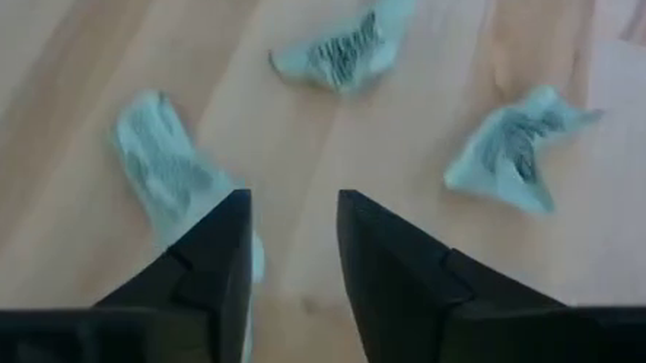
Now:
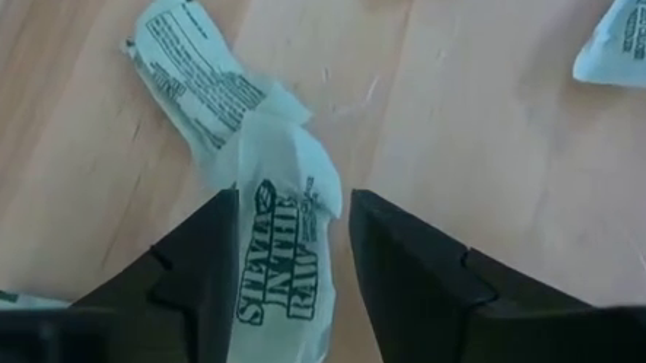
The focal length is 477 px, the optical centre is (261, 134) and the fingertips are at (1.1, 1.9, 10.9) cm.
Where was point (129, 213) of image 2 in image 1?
[96, 267]
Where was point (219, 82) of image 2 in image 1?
[177, 168]
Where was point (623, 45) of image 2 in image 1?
[482, 163]
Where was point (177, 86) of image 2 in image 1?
[145, 168]
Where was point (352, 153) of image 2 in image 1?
[275, 231]
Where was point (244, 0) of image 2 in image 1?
[206, 104]
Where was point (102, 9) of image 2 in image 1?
[97, 101]
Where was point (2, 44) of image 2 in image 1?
[14, 122]
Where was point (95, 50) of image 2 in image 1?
[87, 134]
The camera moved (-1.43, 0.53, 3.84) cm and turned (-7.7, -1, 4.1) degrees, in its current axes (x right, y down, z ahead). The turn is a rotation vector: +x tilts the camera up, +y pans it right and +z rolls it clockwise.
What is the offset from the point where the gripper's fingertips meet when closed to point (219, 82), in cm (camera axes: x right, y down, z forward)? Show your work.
In image 1: (177, 168)
Lens distortion: small
With the camera's turn undone = (177, 168) rotated by (7.7, 1, -4.1) degrees = (186, 109)
Shift in x = 186 - 219 = -33 px
Pixels from centre = 186 - 261 = -75 px
Depth = (focal length · move right - pixels from centre · move ahead) / shift = (477 · (-1.43) - (-75) · 3.84) / (-33) = (-682.11 - (-288)) / (-33) = -394.11 / (-33) = 11.9 cm
Right of the camera = (x - centre x) · depth / focal length = (219 - 261) · 11.9 / 477 = -1.0 cm
Down from the camera = (y - centre y) · depth / focal length = (82 - 134) · 11.9 / 477 = -1.3 cm
Offset = (right, down, depth) - fingertips = (-1.0, -1.3, 11.9) - (1.1, 1.9, 10.9) = (-2.1, -3.2, 1.0) cm
Between the fingers? no
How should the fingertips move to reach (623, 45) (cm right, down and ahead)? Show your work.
In image 1: (482, 163)
Lens distortion: small
With the camera's turn undone = (482, 163) rotated by (7.7, 1, -4.1) degrees = (492, 82)
Shift in x = 492 - 623 = -131 px
Pixels from centre = 492 - 261 = 231 px
Depth = (focal length · move right - pixels from centre · move ahead) / shift = (477 · (-1.43) - 231 · 3.84) / (-131) = (-682.11 - 887.04) / (-131) = -1569.15 / (-131) = 12.0 cm
Right of the camera = (x - centre x) · depth / focal length = (623 - 261) · 12.0 / 477 = 9.1 cm
Down from the camera = (y - centre y) · depth / focal length = (45 - 134) · 12.0 / 477 = -2.2 cm
Offset = (right, down, depth) - fingertips = (9.1, -2.2, 12.0) - (1.1, 1.9, 10.9) = (8.0, -4.1, 1.1) cm
Between the fingers? no
